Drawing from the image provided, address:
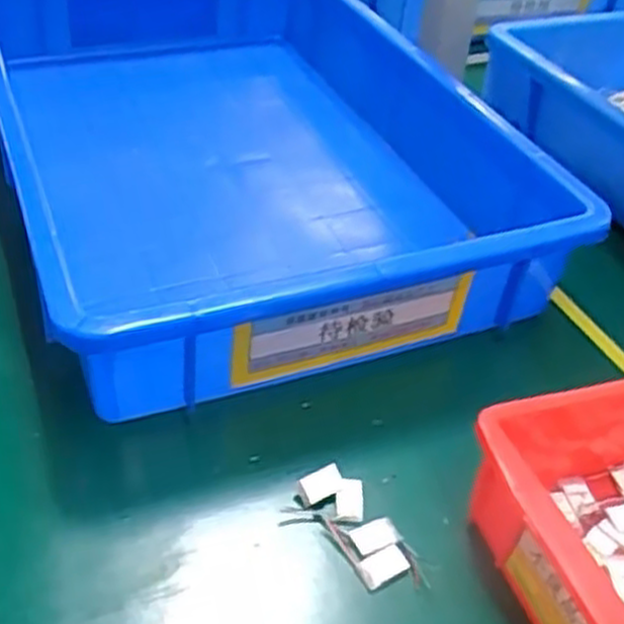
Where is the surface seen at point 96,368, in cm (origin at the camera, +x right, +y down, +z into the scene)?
(-9.0, 2.4, 32.9)

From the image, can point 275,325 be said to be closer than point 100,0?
Yes

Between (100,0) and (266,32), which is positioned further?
(266,32)

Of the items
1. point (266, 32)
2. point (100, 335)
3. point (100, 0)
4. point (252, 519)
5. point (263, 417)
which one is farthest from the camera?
point (266, 32)

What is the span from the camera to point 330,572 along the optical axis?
33.4cm

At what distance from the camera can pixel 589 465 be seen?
371mm

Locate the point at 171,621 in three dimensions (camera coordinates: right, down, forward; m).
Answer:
(-0.054, 0.119, 0.310)

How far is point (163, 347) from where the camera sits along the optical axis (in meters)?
0.332

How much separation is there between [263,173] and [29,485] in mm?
269

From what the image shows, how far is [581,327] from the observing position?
45.9cm

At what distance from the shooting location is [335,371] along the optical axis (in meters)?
0.411

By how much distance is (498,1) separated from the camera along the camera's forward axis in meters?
0.662

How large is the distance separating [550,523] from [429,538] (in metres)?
0.060

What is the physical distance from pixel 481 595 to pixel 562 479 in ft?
0.218

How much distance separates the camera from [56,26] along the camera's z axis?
0.594m

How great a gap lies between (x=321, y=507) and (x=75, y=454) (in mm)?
114

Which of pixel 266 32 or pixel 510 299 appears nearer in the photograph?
pixel 510 299

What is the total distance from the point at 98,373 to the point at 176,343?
0.116ft

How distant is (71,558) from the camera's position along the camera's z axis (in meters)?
0.325

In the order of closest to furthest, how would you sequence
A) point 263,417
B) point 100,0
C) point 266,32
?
point 263,417, point 100,0, point 266,32

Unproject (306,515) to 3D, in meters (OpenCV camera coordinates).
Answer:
(-0.002, 0.088, 0.351)

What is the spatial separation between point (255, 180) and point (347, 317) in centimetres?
18.0

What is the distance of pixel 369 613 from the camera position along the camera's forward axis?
0.324m
